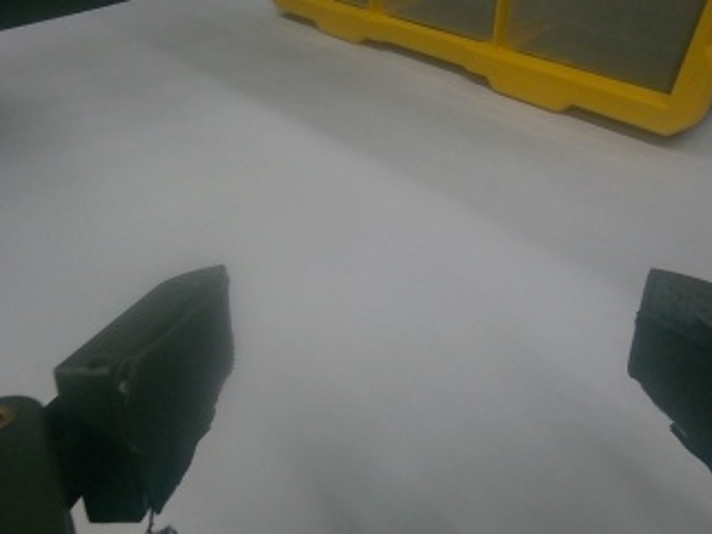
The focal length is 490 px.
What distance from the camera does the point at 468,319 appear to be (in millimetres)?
192

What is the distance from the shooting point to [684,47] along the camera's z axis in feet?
0.798

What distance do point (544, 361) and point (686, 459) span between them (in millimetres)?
52

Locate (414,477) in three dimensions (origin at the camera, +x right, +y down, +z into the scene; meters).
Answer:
(0.019, 0.066, 0.151)

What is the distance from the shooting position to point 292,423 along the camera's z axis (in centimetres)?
16.8

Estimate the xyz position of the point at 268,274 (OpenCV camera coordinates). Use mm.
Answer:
(-39, 4, 220)

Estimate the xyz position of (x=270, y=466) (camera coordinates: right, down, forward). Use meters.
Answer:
(-0.028, 0.065, 0.159)

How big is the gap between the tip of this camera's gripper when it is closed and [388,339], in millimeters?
81

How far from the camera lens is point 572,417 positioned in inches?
6.27

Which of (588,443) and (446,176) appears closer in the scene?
(588,443)

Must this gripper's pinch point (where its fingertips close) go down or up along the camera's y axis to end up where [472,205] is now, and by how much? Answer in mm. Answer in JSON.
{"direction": "up", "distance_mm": 37}

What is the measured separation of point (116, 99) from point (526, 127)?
296 mm

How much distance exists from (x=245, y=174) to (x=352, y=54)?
0.589 ft

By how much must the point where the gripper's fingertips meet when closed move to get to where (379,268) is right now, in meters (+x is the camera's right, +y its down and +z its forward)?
(-0.004, -0.006, 0.105)

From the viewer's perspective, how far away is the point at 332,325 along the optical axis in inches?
7.74

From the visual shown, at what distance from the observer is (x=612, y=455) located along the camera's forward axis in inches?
5.86

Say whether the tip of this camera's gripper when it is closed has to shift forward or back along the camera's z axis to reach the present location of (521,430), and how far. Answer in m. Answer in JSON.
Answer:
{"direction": "forward", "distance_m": 0.046}

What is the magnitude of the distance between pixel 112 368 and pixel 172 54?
0.434m

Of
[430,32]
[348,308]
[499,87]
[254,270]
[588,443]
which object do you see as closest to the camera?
[588,443]

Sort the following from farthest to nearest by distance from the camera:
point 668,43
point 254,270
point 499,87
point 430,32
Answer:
point 430,32 → point 499,87 → point 668,43 → point 254,270

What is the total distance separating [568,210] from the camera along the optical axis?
0.769 ft

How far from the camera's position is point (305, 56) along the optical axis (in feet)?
1.320

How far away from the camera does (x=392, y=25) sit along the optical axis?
1.229ft

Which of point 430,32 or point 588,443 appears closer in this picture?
point 588,443

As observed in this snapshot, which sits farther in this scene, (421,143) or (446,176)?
(421,143)

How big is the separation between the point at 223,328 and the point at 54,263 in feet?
0.639

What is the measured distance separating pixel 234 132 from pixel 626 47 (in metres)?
0.241
